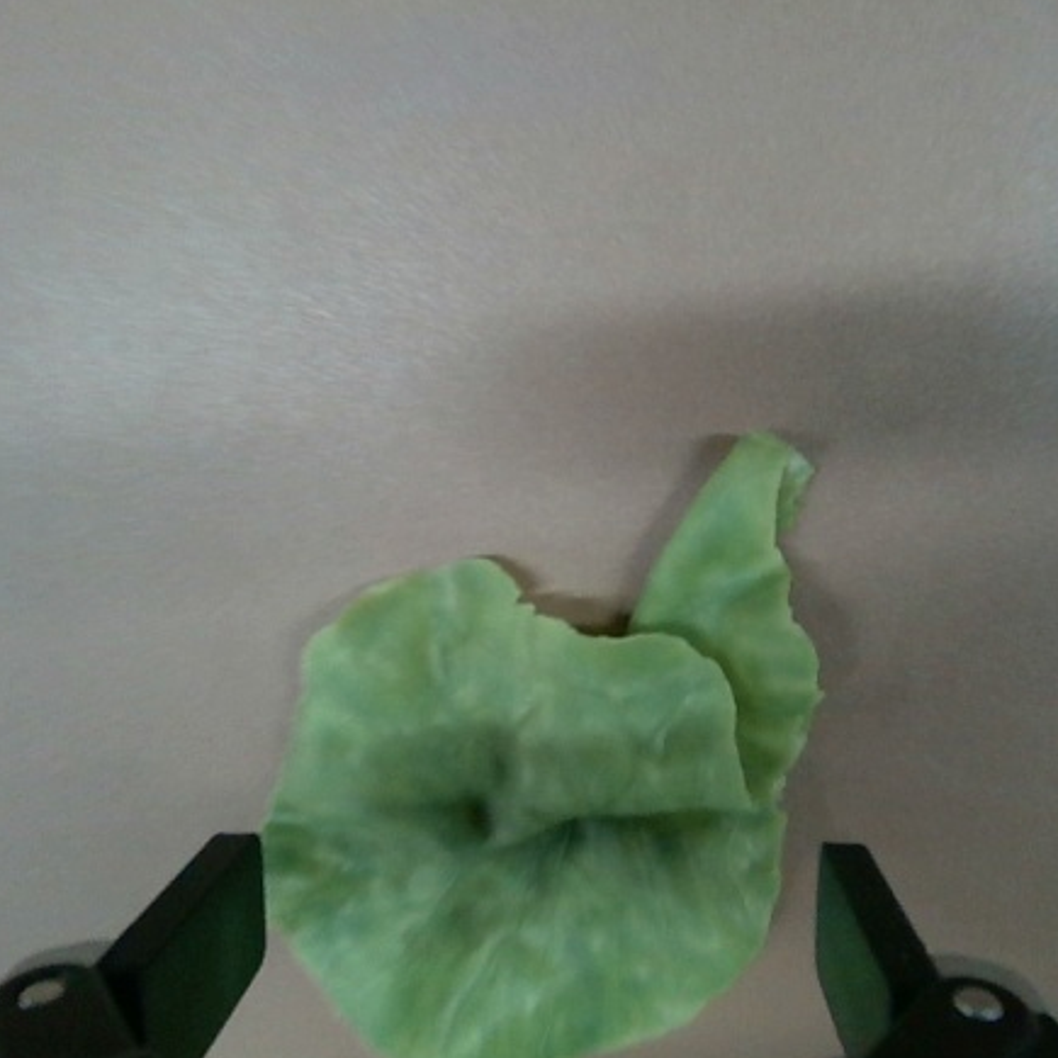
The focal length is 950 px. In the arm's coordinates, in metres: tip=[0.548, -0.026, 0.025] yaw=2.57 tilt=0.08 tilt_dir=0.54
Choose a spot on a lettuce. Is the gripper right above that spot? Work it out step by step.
Lettuce: pixel (548, 840)
Going straight down, the gripper lands at: (553, 827)
Offset right in the image ≈ -0.001 m
Offset up in the image ≈ -0.006 m
Image right, in the arm's axes = (cos(yaw), sin(yaw)) = (cos(2.57), sin(2.57)) = (-0.841, 0.541)
Image up, in the arm's axes = (-sin(yaw), cos(yaw)) = (-0.541, -0.841)
Move = offset right × image right + offset up × image up = -0.001 × (-0.841, 0.541) + (-0.006) × (-0.541, -0.841) = (0.004, 0.005) m
New position = tip + move = (0.548, -0.026) + (0.004, 0.005) = (0.552, -0.021) m
Distance to move = √(0.004² + 0.005²) = 0.006 m
Lined up (within 0.02 m)? 0.006 < 0.02, so yes
